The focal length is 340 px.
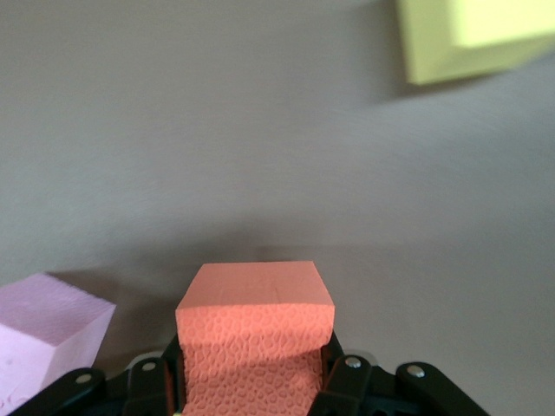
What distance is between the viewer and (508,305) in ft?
0.720

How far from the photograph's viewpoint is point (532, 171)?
0.694ft

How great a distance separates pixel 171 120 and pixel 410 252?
181 mm

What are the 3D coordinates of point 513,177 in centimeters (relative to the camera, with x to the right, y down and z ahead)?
(15.0, -2.1, 21.2)

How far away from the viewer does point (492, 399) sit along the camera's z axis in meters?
0.226

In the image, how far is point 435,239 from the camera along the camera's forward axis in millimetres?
218

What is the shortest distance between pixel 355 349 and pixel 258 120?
6.59 inches

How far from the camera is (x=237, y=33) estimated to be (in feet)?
0.707

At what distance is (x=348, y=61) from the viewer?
0.695ft

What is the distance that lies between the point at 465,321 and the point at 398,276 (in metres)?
0.054

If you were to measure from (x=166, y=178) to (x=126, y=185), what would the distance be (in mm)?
29

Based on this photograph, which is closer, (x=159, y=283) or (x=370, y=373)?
(x=370, y=373)

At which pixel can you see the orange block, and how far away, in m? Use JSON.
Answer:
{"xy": [257, 334], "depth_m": 0.125}

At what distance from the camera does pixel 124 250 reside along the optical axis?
0.761 feet

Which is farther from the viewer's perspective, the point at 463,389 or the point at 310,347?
the point at 463,389

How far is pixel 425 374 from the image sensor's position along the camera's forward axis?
0.338ft

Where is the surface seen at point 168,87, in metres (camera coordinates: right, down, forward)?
(-0.073, -0.081, 0.221)

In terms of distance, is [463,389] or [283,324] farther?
[463,389]
